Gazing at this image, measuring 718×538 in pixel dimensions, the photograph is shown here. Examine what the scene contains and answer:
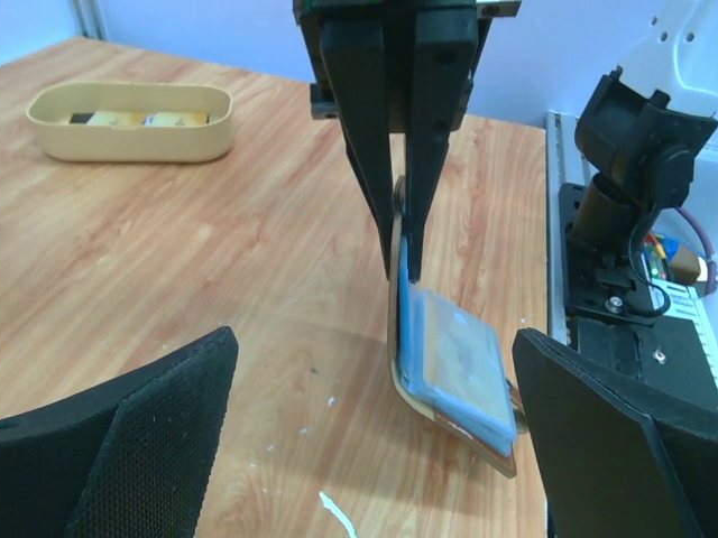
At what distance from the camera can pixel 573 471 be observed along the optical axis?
0.100 metres

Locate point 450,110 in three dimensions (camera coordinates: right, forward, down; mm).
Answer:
(36, 187, -61)

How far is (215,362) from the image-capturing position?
0.429 ft

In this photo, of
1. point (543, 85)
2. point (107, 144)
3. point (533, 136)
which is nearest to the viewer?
point (107, 144)

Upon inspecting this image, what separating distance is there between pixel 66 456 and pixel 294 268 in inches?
13.00

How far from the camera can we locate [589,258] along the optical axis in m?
0.418

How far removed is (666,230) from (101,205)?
21.51 inches

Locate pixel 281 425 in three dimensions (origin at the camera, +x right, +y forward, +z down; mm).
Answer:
(-47, 293, 94)

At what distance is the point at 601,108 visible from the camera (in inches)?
14.36

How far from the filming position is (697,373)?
0.339 meters

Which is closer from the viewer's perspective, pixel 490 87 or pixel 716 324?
pixel 716 324

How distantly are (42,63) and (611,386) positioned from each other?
2.604 feet

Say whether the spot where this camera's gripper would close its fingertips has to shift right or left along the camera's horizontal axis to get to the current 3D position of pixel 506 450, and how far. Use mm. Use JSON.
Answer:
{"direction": "right", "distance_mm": 69}

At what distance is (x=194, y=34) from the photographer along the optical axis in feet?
2.445

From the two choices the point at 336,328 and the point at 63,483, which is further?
the point at 336,328

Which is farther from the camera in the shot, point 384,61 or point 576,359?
point 384,61

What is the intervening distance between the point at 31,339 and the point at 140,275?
0.083m

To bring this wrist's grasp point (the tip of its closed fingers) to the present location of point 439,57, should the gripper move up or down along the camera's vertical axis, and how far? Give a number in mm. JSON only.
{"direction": "up", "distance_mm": 94}

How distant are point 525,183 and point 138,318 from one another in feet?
1.327

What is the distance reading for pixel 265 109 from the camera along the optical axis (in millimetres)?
612

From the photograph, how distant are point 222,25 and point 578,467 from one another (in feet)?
2.575

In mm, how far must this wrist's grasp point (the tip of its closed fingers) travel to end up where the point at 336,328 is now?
206

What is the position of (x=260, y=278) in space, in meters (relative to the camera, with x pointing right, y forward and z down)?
(-0.077, 0.386, 0.008)

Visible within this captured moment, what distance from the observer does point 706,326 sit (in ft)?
1.239

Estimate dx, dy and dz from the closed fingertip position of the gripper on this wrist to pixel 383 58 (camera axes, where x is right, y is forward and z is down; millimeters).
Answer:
(3, 19, -93)

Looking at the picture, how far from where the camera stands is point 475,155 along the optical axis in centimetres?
56.4

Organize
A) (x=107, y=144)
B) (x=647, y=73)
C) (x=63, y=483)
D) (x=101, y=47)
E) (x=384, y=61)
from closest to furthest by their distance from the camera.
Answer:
(x=63, y=483) < (x=384, y=61) < (x=647, y=73) < (x=107, y=144) < (x=101, y=47)
